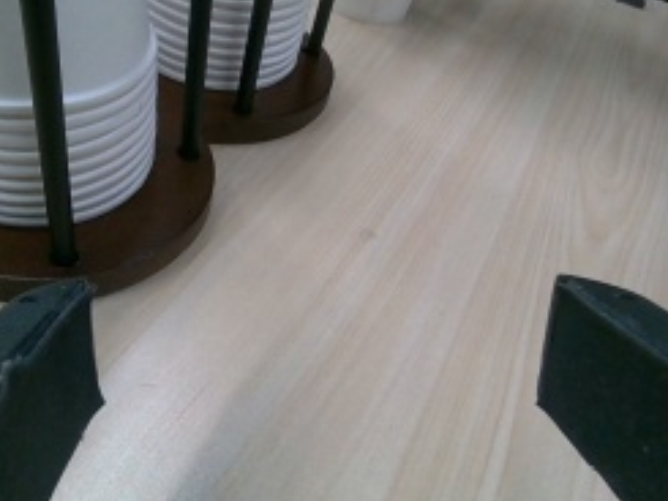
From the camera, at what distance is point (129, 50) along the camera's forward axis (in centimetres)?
15.6

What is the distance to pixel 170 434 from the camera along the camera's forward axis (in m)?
0.150

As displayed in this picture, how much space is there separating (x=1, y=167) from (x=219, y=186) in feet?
0.272

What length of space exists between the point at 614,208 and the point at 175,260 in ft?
0.648

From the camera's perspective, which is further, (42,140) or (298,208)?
(298,208)

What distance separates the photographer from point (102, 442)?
0.468 feet

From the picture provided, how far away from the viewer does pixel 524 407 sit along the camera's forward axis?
188mm

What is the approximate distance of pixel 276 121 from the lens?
0.242 m

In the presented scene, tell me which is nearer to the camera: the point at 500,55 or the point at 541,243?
the point at 541,243

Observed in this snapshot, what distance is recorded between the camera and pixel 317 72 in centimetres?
27.4

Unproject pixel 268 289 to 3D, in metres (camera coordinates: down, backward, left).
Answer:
(0.013, -0.192, 0.022)

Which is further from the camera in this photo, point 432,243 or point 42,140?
point 432,243

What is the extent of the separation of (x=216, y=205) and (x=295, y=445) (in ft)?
0.309

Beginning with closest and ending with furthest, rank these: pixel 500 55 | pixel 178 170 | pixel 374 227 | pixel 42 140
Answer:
pixel 42 140 → pixel 178 170 → pixel 374 227 → pixel 500 55

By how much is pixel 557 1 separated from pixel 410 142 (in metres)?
0.253

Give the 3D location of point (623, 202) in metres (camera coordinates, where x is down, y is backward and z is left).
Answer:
(-0.021, -0.284, -0.129)

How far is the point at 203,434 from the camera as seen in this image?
153mm

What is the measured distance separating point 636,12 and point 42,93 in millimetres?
475

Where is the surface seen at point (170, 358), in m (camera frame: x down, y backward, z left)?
(0.031, -0.165, 0.047)

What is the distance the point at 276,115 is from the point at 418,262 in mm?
83

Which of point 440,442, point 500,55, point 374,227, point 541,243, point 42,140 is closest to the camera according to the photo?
point 42,140

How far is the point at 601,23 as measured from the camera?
1.440 feet

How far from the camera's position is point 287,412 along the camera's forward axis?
0.538ft
